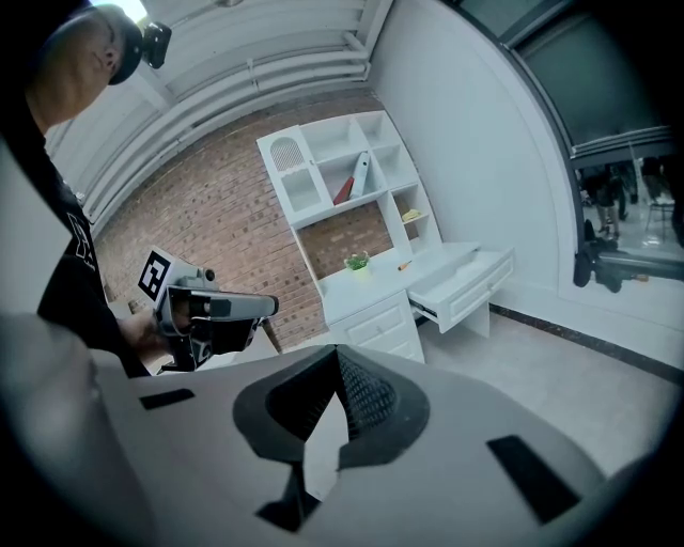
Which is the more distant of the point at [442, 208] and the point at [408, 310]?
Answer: the point at [442, 208]
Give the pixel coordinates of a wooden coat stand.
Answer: not in view
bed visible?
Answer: nope
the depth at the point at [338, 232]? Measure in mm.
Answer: 1301 mm
